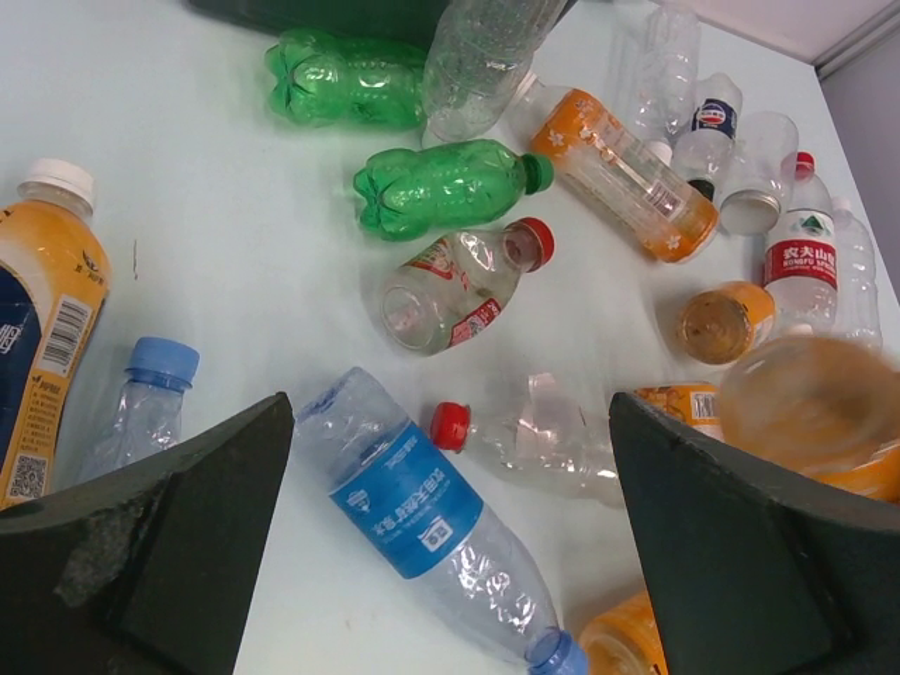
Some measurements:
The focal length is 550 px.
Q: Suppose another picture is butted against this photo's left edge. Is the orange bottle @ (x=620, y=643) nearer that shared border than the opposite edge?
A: no
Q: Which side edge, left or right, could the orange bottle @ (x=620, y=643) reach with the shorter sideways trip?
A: right
